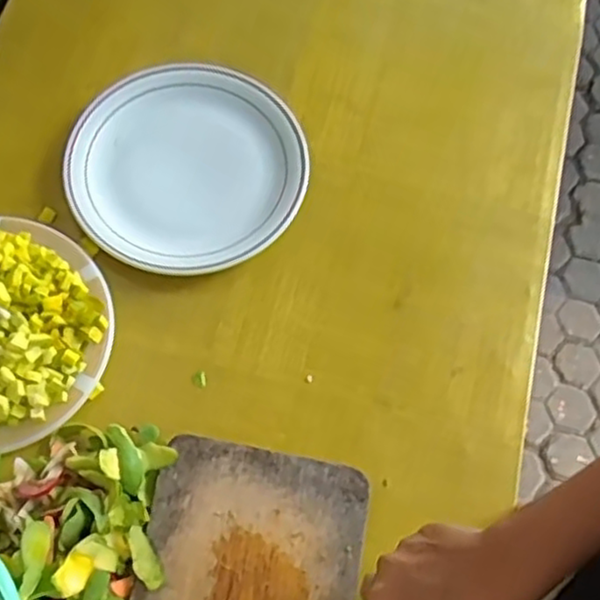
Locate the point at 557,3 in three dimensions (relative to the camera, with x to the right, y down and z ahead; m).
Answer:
(0.275, -0.316, 0.840)

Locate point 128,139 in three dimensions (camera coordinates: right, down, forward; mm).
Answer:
(-166, -152, 686)

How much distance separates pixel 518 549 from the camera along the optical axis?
0.40 m

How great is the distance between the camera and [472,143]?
0.76 meters

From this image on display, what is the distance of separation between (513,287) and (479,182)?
0.12 meters

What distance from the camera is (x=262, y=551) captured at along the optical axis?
527 mm

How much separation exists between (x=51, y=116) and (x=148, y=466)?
0.40 m

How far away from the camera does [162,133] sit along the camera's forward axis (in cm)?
69.7

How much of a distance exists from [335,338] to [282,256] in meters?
0.09

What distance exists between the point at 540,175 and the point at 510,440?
28.4 cm

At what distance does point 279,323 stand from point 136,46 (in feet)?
1.17

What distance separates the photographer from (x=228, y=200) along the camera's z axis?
2.261ft

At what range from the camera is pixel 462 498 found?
22.53 inches

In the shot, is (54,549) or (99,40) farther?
(99,40)

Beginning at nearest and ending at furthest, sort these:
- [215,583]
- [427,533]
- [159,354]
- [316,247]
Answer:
1. [427,533]
2. [215,583]
3. [159,354]
4. [316,247]

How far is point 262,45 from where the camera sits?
0.78 meters

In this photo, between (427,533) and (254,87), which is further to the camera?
(254,87)

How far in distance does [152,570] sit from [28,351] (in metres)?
0.20

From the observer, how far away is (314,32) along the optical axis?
80.0 cm

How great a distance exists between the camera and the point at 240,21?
2.584 ft

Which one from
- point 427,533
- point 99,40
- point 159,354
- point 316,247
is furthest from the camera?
point 99,40

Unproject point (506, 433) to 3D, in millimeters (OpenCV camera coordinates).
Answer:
(175, 115, 607)

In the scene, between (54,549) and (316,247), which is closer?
(54,549)
